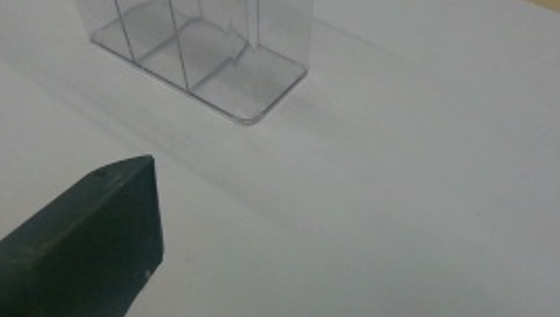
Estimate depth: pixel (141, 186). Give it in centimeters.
About 8.4 cm.
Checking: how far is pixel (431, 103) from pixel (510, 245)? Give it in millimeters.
About 92 mm.
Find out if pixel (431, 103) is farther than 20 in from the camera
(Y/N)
N.
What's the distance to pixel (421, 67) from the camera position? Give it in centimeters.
About 27.1 cm.
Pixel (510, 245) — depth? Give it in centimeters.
About 19.6 cm.
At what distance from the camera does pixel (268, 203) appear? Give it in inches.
About 8.3 in.
